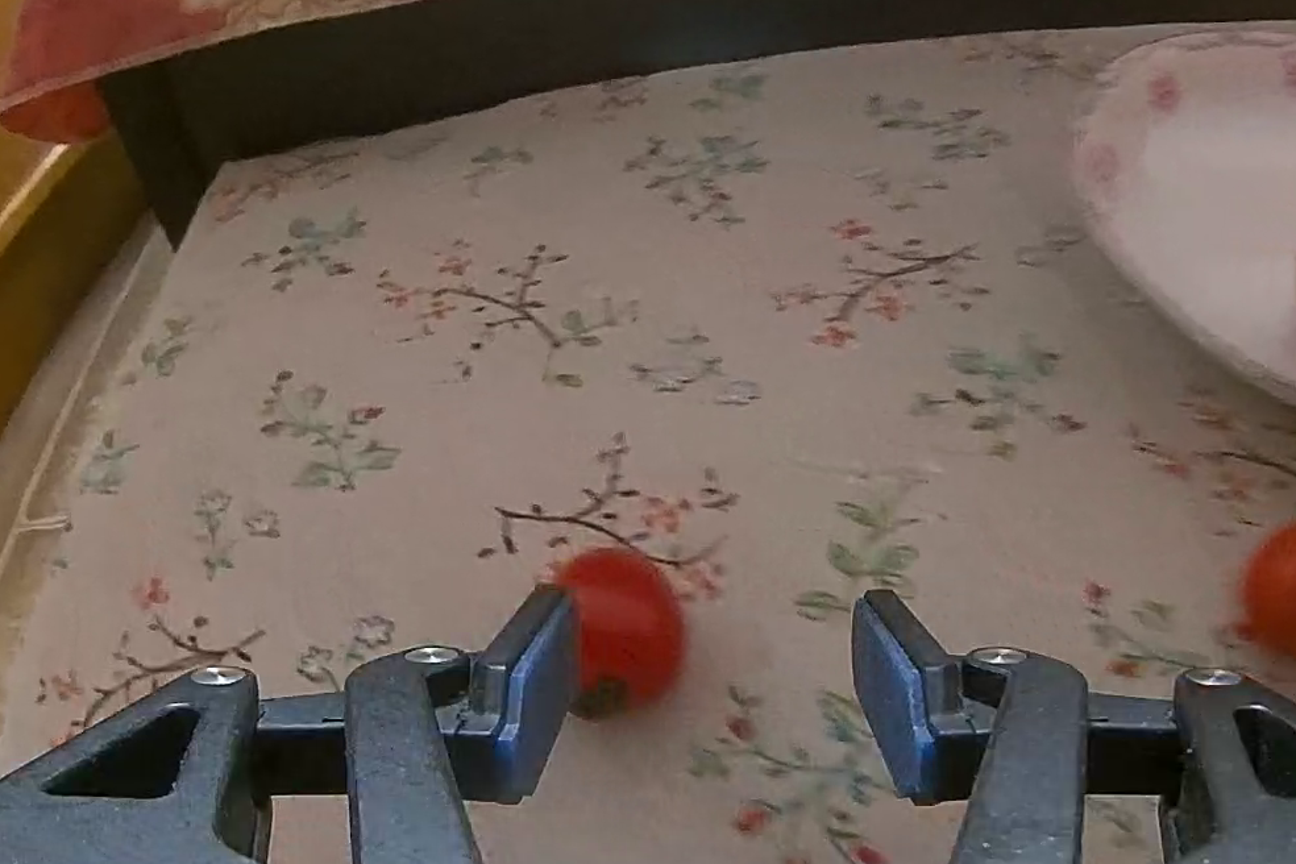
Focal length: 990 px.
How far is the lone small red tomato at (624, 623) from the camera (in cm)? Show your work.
Physical size ≈ 3.2 cm
Edges: (608, 548), (642, 708)
Size in the image = √((642 - 608)² + (708 - 548)²) = 164 px
Distance = focal length × physical size / size in the image = 990 × 3.2 / 164 = 19.3 cm
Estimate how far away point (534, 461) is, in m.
0.236
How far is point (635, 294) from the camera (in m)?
0.275
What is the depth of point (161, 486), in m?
0.235
